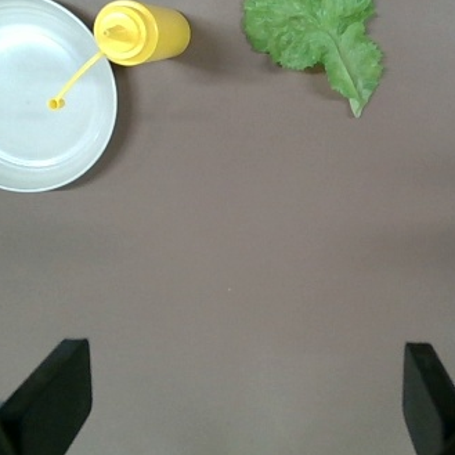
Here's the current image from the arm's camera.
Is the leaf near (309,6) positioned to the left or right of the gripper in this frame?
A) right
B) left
A) right
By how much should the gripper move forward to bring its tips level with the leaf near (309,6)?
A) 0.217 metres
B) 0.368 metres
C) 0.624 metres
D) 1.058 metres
B) 0.368 metres
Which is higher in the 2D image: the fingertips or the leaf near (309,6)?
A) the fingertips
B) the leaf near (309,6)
B) the leaf near (309,6)
